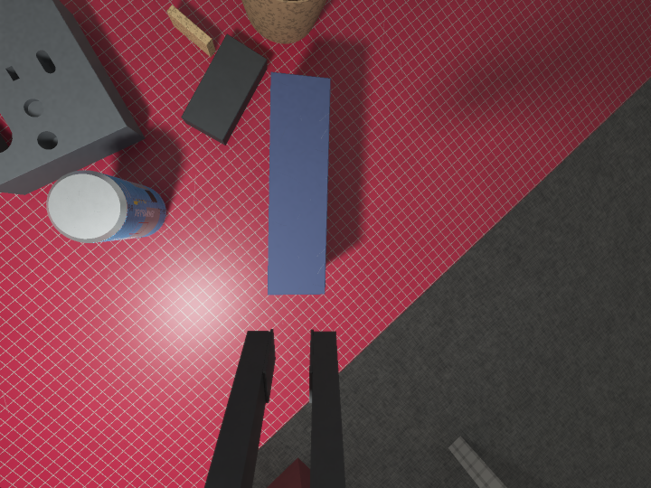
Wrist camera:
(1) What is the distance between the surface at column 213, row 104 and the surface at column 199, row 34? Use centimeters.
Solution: 8
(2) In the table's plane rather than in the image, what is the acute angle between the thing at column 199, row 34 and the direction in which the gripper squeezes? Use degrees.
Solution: 37
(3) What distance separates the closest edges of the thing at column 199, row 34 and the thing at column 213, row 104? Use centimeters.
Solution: 1
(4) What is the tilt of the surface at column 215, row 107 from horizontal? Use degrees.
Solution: 0
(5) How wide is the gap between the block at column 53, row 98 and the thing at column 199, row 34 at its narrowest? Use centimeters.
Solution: 10
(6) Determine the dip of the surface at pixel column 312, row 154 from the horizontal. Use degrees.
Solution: 0
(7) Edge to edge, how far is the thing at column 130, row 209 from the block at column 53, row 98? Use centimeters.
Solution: 4
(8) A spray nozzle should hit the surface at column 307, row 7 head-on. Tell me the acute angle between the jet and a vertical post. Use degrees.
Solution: 83
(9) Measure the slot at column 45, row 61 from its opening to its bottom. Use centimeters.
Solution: 2
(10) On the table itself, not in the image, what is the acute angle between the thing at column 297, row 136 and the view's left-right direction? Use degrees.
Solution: 88
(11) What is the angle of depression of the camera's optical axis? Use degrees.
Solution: 79
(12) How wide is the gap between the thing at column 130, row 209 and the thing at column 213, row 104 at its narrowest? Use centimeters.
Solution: 9
